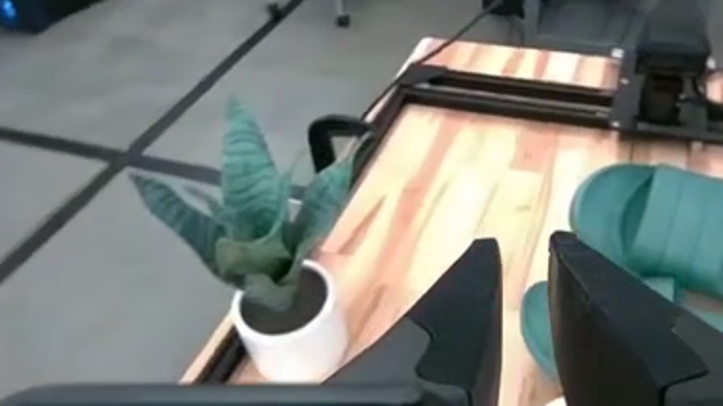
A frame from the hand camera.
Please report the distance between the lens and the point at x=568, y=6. 230 cm
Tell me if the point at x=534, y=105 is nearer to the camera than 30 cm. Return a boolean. false
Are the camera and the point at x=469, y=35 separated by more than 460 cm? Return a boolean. false
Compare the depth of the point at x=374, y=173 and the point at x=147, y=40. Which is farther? the point at x=147, y=40
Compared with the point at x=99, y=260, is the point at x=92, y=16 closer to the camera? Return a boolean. false
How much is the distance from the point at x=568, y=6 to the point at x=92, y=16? 237 cm
